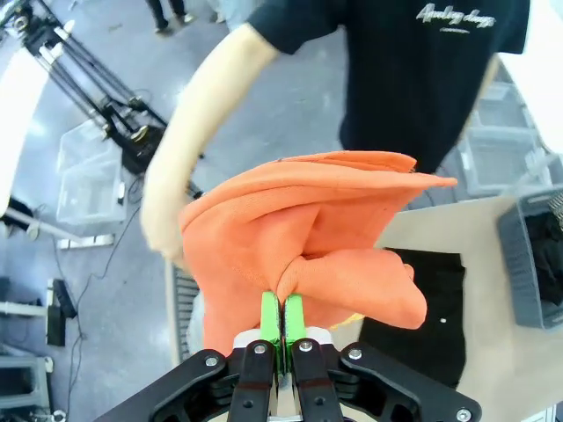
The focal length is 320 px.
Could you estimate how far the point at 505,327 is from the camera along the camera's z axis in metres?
0.588

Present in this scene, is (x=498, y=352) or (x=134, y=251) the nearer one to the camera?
(x=498, y=352)

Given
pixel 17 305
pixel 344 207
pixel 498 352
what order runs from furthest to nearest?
pixel 17 305 → pixel 498 352 → pixel 344 207

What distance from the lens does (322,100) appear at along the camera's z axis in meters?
1.871

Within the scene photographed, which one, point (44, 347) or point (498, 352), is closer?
point (498, 352)

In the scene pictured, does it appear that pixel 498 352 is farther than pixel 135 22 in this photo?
No

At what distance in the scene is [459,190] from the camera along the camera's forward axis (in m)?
1.586

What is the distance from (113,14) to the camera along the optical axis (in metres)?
2.631

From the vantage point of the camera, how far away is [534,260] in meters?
0.537

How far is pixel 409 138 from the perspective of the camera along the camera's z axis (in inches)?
26.93

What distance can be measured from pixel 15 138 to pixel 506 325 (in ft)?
6.337

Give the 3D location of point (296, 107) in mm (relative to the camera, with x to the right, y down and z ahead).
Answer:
(101, -642, 1881)

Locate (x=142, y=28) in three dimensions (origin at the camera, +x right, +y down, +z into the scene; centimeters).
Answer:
(-127.9, -171.2, 242.6)

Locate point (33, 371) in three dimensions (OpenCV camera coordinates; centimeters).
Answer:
(-163.0, 105.2, 145.1)

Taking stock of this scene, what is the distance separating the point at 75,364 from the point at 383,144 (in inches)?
83.91

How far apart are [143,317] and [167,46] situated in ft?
6.830

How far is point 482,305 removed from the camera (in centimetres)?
61.6

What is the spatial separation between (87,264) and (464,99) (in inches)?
83.09

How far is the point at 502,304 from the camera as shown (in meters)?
0.606

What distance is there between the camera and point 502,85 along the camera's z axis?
5.298ft

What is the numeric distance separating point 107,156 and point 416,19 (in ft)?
6.414

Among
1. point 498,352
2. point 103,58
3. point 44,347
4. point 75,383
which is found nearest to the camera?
point 498,352

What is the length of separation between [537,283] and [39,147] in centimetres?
333.6
